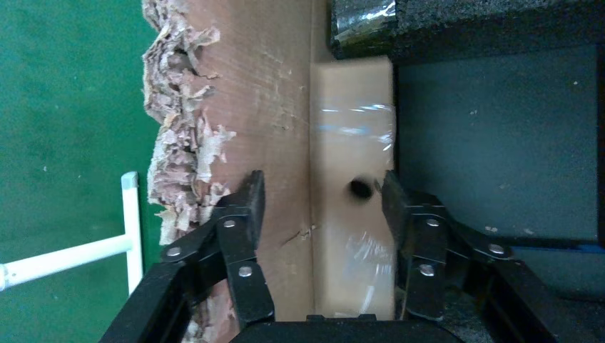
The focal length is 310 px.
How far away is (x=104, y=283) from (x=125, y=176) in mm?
428

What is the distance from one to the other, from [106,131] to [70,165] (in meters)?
0.235

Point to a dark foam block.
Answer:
(492, 136)

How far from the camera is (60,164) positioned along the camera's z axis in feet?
4.053

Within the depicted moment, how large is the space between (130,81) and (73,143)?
0.367 m

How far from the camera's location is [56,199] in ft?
4.112

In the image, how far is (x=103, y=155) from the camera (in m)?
1.168

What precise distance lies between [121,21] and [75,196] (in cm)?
69.4

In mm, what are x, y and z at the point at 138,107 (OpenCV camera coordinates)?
(-587, -242, 1101)

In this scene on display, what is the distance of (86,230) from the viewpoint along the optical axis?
3.998 ft

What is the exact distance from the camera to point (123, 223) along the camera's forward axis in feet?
3.764

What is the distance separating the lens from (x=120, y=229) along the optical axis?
117.3 centimetres

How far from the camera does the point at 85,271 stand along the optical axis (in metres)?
1.196

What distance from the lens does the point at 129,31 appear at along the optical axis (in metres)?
1.093

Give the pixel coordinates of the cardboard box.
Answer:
(353, 214)

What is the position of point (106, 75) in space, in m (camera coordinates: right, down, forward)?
(-0.720, -0.366, 1.127)
